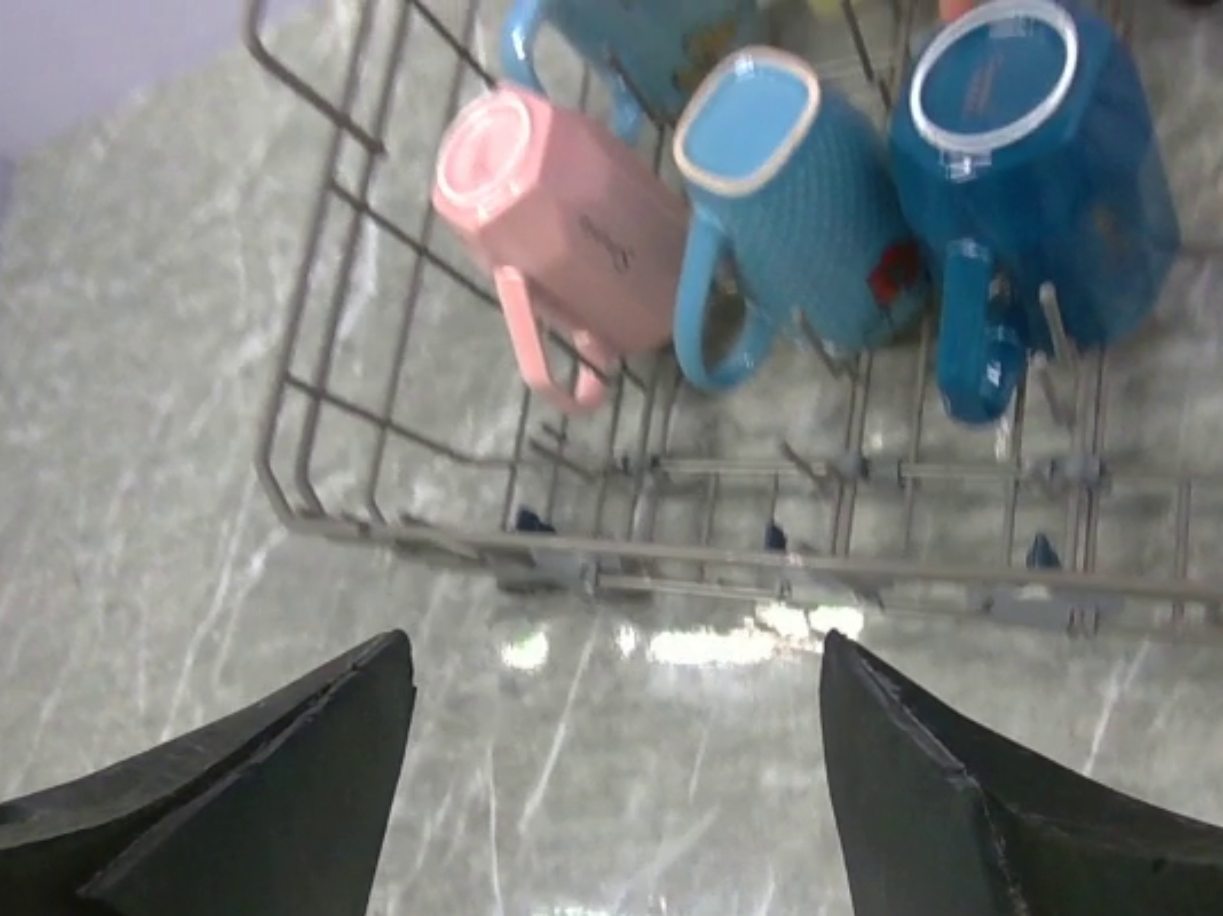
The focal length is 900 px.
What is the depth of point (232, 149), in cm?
69.2
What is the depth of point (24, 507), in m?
0.720
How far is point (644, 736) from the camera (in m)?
0.433
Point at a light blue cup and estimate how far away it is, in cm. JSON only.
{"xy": [777, 195], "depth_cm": 30.2}
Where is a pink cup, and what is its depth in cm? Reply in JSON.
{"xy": [555, 218], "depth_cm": 34.4}
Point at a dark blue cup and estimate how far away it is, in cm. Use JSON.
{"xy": [1027, 161], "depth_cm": 25.1}
